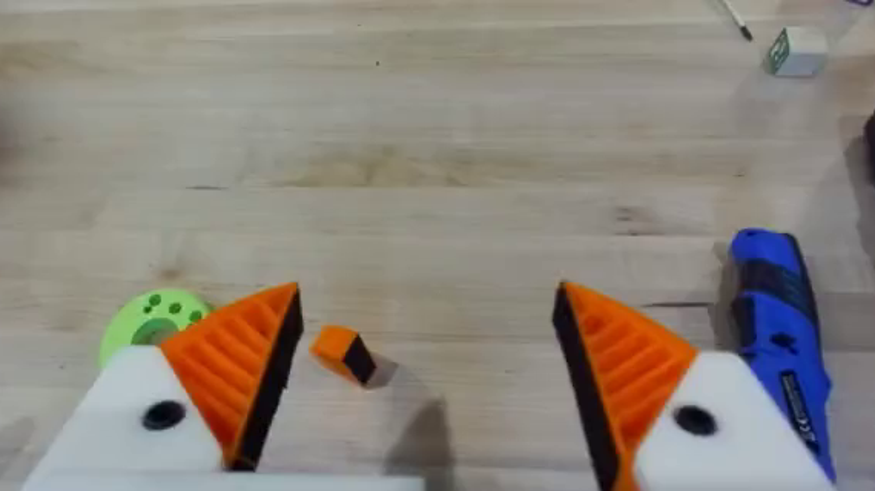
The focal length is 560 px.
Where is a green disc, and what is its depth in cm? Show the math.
Position in the image: (158, 313)
Endpoints: (102, 342), (194, 296)
Size in pixels = √((194 - 102)² + (342 - 296)²) = 103 px
Physical size ≈ 7.7 cm
Depth = focal length × physical size / size in pixels = 560 × 7.7 / 103 = 41.9 cm
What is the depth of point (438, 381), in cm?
41.7
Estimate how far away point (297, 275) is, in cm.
46.2
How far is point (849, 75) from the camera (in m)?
0.495
